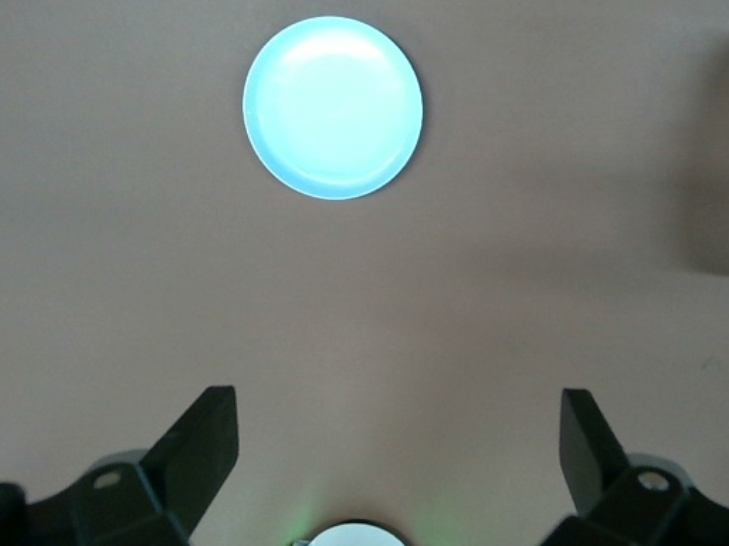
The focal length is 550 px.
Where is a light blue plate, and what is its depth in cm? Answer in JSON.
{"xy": [332, 99], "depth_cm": 57.5}
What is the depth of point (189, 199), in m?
0.61
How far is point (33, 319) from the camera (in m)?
0.65
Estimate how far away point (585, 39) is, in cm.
55.9
